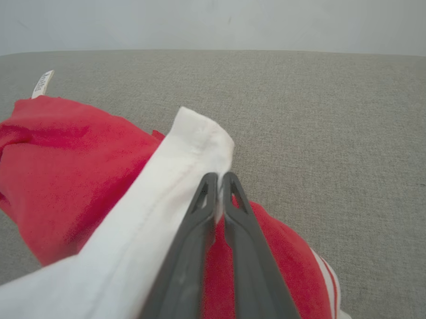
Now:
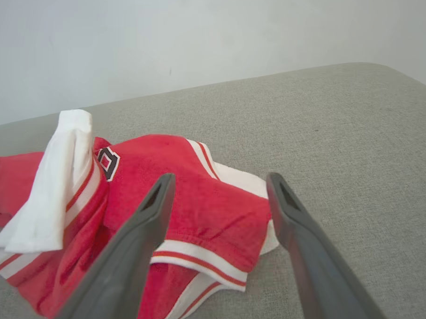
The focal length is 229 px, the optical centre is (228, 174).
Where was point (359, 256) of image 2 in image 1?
out of view
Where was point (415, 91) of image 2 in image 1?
out of view
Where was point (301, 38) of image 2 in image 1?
[418, 7]
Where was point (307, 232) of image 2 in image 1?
on the gripper
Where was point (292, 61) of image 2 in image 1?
[394, 37]
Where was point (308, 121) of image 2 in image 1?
[413, 162]
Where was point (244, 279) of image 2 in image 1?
out of view
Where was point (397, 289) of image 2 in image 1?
out of view
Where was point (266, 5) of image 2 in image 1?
out of view
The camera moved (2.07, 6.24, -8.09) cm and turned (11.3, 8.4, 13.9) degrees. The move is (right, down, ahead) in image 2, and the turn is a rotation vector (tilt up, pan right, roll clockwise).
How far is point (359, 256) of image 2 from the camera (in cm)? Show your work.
Same point in image 1: out of view, so can't triangulate
Estimated depth ≈ 16.8 cm
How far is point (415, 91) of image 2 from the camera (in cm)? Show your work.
Same point in image 1: out of view, so can't triangulate
Estimated depth ≈ 33.1 cm
